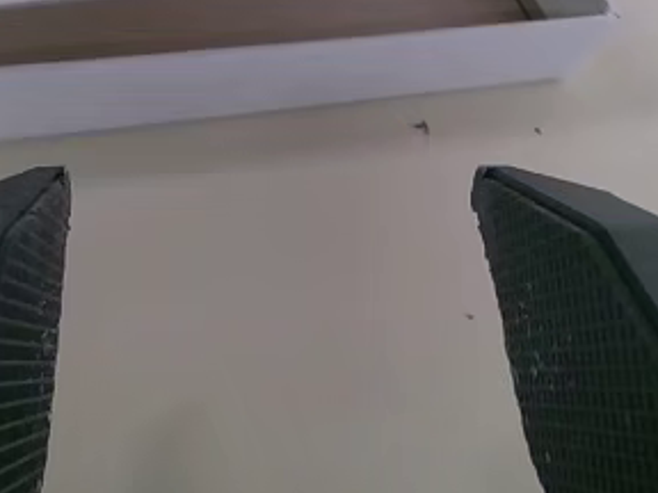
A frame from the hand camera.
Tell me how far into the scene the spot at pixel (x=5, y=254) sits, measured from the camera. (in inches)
2.8 inches

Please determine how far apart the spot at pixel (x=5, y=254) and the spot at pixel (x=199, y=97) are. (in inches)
4.0 inches

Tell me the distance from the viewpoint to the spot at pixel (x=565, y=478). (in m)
0.085 meters

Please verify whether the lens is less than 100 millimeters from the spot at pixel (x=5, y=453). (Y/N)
Y

